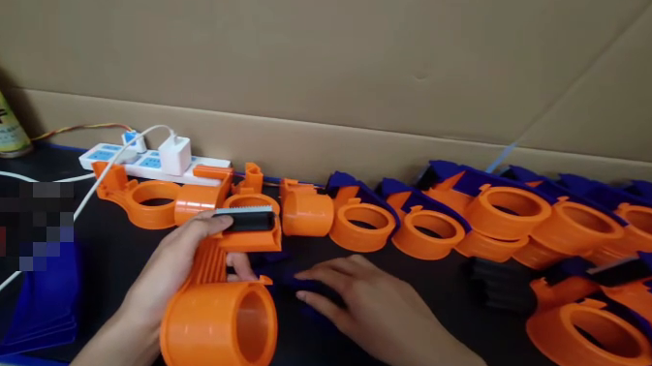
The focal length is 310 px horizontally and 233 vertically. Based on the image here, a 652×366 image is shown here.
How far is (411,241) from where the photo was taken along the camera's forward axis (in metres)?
0.423

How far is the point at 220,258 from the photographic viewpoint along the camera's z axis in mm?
251

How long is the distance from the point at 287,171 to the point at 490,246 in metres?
0.313

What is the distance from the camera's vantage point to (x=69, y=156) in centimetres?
44.4

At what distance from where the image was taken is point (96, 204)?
1.183 ft

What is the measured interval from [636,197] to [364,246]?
0.369m

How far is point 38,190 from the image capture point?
15.23 inches

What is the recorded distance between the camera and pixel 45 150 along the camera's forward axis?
17.50 inches

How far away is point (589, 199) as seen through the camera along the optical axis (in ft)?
1.563

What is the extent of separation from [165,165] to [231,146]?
11.7 cm

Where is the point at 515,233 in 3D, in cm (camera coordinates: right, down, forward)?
(23.0, 8.6, 44.2)

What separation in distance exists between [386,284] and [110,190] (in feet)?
1.272

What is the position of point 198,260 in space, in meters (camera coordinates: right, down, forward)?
(-0.098, 0.079, 0.220)

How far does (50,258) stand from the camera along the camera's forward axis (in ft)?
0.924

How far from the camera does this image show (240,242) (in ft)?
0.812

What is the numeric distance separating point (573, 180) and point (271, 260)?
432mm

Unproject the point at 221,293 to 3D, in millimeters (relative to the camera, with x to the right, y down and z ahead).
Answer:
(-67, 96, 187)
